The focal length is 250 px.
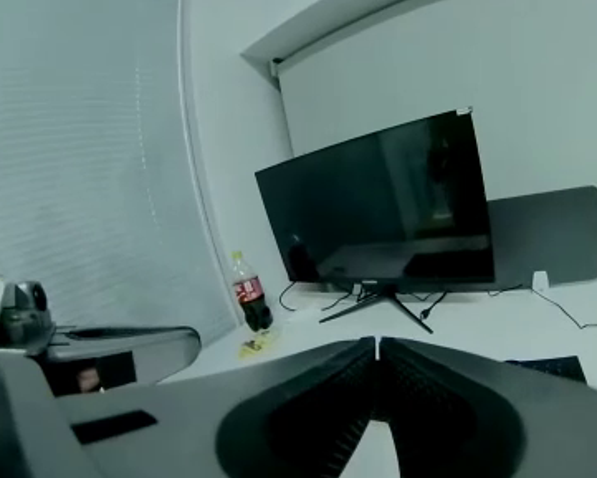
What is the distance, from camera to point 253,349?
0.684 metres

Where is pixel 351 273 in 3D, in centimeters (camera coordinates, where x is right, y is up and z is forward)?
(13.9, -9.5, 66.5)

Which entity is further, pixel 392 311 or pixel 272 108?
pixel 272 108

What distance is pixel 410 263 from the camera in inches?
20.95

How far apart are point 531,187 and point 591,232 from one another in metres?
0.261

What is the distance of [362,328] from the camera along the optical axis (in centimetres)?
61.7

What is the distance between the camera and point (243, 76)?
0.991 meters

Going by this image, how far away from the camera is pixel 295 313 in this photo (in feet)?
2.740

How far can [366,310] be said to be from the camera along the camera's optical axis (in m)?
0.700

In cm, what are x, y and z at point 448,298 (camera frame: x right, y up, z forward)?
(39.4, -17.0, 58.5)

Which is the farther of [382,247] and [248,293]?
[248,293]

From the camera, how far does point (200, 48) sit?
84.9 centimetres

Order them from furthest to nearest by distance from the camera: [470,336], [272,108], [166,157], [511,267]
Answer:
[272,108] → [166,157] → [511,267] → [470,336]

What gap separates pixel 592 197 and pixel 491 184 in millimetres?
323

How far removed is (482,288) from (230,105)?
1.089 metres

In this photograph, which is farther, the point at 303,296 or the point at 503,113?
the point at 303,296

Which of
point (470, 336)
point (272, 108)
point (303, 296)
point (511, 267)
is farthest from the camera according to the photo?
point (272, 108)

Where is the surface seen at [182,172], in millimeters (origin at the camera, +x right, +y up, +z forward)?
(-398, 214, 847)

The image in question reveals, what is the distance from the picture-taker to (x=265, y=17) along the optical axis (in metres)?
0.848

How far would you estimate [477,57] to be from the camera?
52.0 cm

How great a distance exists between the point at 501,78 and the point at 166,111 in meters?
1.092

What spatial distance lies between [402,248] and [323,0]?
34.91 inches

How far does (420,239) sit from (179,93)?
93.8 centimetres
